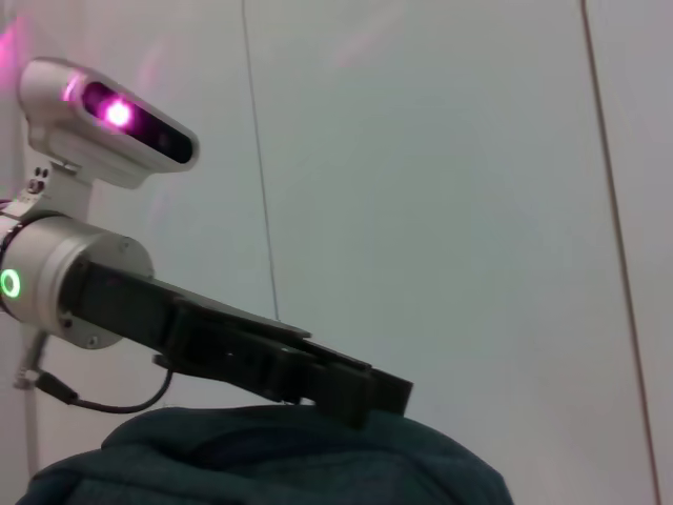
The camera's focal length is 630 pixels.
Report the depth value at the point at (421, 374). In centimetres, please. 59 cm
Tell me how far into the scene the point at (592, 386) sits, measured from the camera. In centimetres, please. 49 cm
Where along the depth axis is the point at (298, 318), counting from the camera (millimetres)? 701 mm
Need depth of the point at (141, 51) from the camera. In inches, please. 36 in
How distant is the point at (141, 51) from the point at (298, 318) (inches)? 19 in
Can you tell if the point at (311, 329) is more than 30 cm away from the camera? Yes
